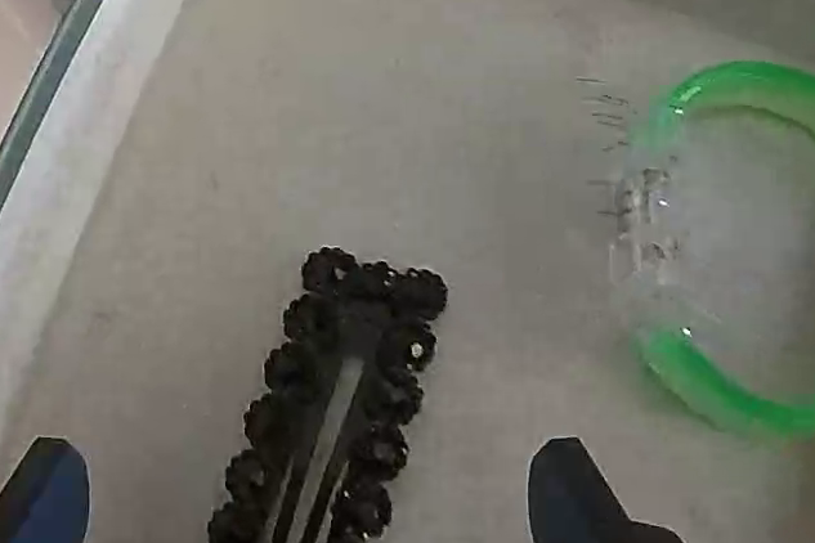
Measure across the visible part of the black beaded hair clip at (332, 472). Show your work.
Physical size ≈ 2.6 cm
Edges: (248, 444), (390, 492)
Apparent size = √((390 − 248)² + (492 − 444)²) = 150 px
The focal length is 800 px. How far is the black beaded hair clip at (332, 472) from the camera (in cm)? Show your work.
Distance = focal length × physical size ÷ apparent size = 800 × 2.6 ÷ 150 = 13.9 cm
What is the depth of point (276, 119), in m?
0.164
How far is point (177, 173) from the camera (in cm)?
16.2
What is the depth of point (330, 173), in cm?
15.8
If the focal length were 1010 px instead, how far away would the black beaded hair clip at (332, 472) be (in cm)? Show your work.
Distance = focal length × physical size ÷ apparent size = 1010 × 2.6 ÷ 150 = 17.5 cm
